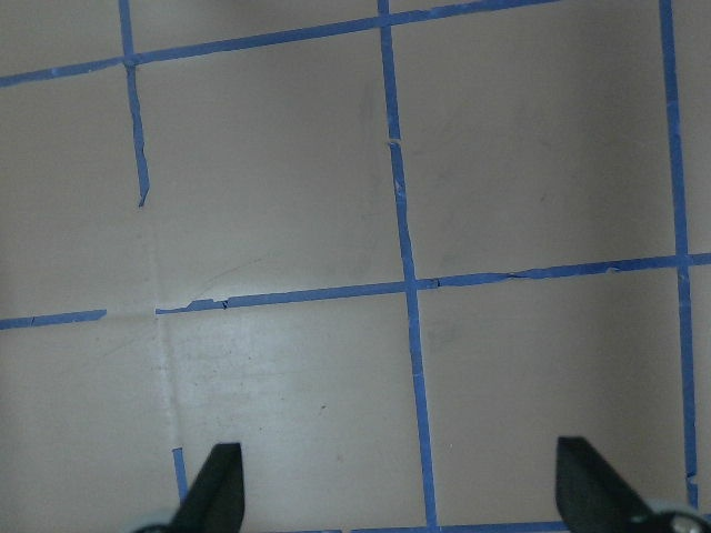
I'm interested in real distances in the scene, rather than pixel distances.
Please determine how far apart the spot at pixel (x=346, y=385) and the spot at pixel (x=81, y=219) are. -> 30.6 cm.
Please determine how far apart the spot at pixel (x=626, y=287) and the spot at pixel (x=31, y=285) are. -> 57.0 cm.
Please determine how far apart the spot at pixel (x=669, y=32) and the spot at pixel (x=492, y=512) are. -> 45.6 cm.
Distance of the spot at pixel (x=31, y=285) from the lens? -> 52.0 cm.
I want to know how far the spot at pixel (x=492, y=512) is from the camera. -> 48.9 cm.
